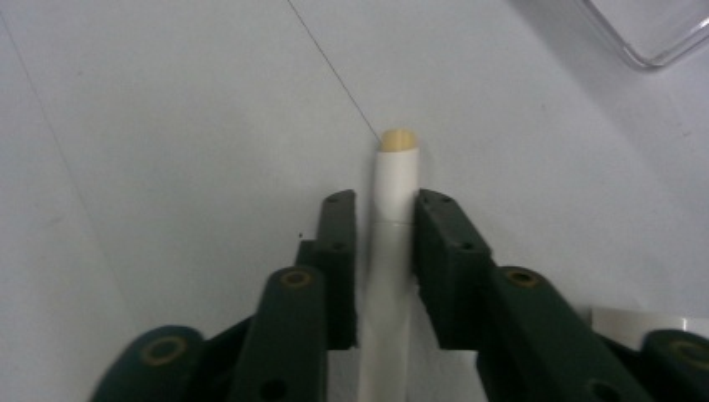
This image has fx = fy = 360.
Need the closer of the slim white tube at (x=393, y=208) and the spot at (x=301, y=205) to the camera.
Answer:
slim white tube at (x=393, y=208)
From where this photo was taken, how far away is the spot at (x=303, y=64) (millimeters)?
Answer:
124
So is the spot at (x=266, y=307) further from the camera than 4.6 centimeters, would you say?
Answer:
yes
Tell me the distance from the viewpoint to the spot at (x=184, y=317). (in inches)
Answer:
4.2
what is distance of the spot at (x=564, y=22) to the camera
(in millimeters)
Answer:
126
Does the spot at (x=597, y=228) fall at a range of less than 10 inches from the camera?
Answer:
yes
